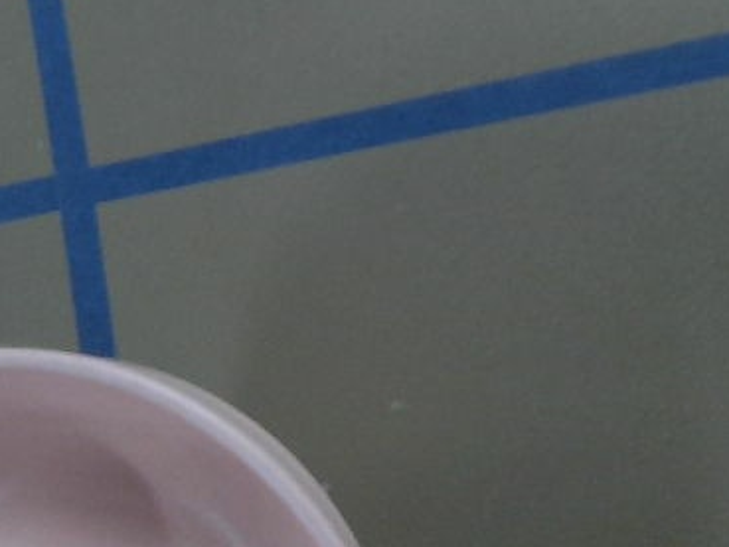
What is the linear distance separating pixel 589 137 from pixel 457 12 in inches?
1.72

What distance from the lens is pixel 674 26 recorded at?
0.700ft

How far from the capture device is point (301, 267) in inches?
8.89

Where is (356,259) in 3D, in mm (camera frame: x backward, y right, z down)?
(-224, -2, -3)

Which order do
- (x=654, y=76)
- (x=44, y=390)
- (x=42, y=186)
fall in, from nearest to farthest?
(x=44, y=390) → (x=654, y=76) → (x=42, y=186)

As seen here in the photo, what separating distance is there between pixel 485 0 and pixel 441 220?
2.14 inches

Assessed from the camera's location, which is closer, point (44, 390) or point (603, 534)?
point (44, 390)

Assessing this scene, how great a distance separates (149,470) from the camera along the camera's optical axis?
20.1cm

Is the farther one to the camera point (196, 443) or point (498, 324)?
point (498, 324)

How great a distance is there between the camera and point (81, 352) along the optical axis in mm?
237

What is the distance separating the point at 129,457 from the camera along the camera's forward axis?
0.200 m

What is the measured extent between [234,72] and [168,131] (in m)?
0.023

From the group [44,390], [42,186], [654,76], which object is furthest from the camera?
[42,186]

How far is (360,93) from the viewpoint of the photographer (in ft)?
0.734

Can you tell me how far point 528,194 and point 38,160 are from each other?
0.417 feet

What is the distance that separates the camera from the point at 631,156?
0.703 feet

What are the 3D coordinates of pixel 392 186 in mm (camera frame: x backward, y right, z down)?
(-222, 7, -21)

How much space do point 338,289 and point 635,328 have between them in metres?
0.070

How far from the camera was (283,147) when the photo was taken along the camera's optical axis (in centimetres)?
22.6

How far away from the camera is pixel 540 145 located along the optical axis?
8.54 inches

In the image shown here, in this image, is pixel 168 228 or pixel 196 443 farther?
pixel 168 228

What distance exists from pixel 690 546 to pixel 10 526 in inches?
5.99

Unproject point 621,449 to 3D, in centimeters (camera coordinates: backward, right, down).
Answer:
(-21.6, 5.8, 4.0)
